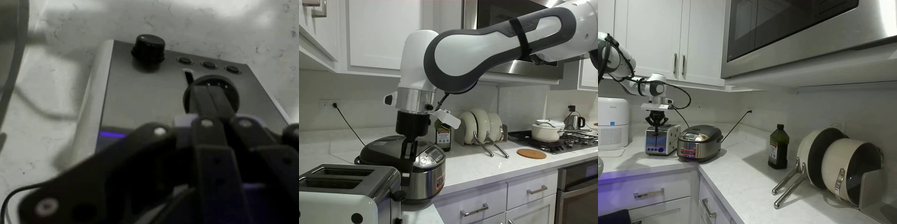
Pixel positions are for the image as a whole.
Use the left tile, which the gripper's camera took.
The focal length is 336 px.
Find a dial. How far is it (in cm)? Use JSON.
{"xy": [148, 49], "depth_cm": 27.9}
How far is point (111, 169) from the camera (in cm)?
9.9
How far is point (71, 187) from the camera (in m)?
0.092
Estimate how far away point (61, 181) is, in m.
0.095
